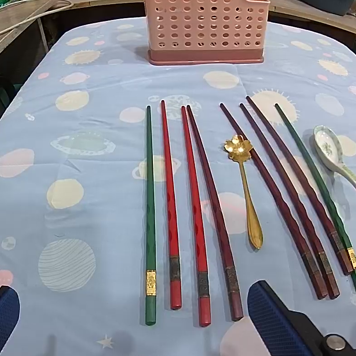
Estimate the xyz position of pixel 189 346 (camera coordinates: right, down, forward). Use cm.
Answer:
(1.2, 11.0, 16.1)

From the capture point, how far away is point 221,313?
17.7 centimetres

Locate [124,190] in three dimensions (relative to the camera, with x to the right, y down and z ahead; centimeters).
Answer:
(-4.7, 1.1, 24.3)

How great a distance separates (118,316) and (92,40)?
48.8cm

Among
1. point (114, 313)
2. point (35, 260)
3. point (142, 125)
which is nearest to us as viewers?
point (114, 313)

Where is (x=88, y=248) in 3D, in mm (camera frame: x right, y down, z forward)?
(-69, 55, 205)

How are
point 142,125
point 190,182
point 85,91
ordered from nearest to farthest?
point 190,182
point 142,125
point 85,91

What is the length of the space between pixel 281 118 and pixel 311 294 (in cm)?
20.8

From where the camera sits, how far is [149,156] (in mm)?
269

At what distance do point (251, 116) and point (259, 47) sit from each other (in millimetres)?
165

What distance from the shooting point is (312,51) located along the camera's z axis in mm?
475

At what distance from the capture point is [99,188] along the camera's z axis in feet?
0.800

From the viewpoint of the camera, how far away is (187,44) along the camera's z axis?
381mm

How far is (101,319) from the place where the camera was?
170mm

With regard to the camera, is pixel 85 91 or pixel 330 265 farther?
pixel 85 91

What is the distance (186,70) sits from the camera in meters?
0.381

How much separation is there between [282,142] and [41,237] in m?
0.255

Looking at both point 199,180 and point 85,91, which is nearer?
point 199,180

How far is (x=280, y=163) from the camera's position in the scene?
0.869 feet

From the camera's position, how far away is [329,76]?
407 mm

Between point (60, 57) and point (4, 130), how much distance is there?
0.205 m

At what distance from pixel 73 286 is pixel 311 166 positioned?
248mm

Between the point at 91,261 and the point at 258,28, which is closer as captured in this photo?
the point at 91,261
